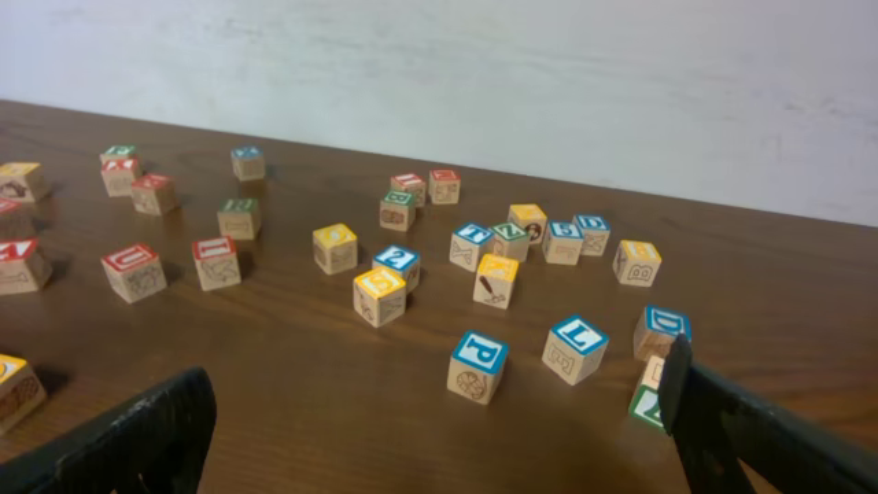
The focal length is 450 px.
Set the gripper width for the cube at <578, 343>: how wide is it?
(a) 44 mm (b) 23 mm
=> a
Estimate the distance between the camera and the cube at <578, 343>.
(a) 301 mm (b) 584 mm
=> a
